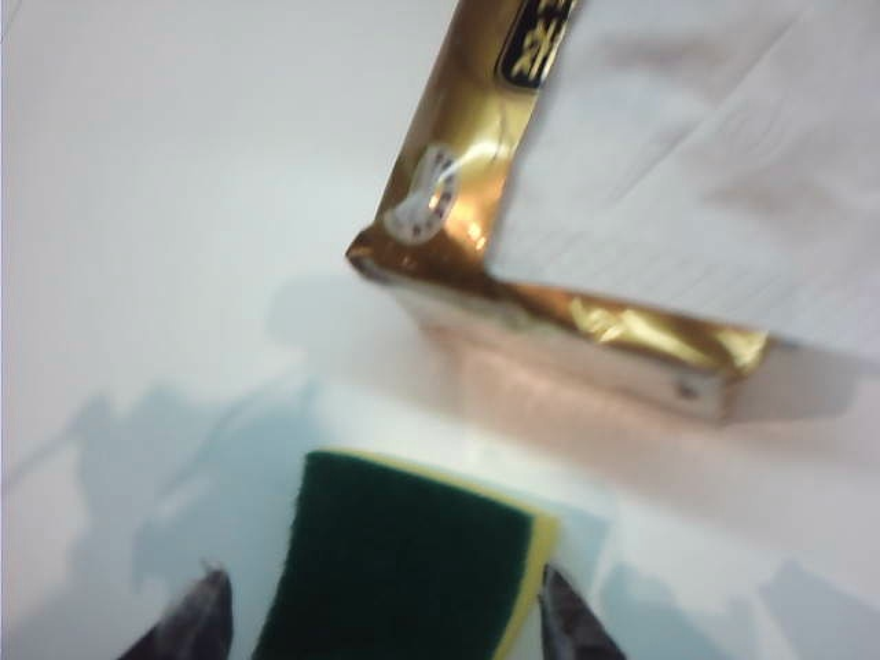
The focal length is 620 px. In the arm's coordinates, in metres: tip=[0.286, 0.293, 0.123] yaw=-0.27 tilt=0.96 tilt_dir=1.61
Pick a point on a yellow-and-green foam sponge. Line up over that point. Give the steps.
Yellow-and-green foam sponge: pixel (406, 564)
Where the gripper would land: (513, 566)
Gap right in the image ~ -0.028 m
Gap up in the image ~ 0.001 m
Image right, in the arm's axes = (cos(yaw), sin(yaw)) = (cos(-0.27), sin(-0.27)) = (0.964, -0.267)
Image up, in the arm's axes = (-sin(yaw), cos(yaw)) = (0.267, 0.964)
Move = gap right * image right + gap up * image up = -0.028 * (0.964, -0.267) + 0.001 * (0.267, 0.964) = (-0.027, 0.008) m
Target = tip + move = (0.286, 0.293) + (-0.027, 0.008) = (0.259, 0.301) m
Length of the move = sqrt((-0.027)**2 + 0.008**2) = 0.028 m
Already lined up (within 0.02 m)? 0.028 >= 0.02, so no
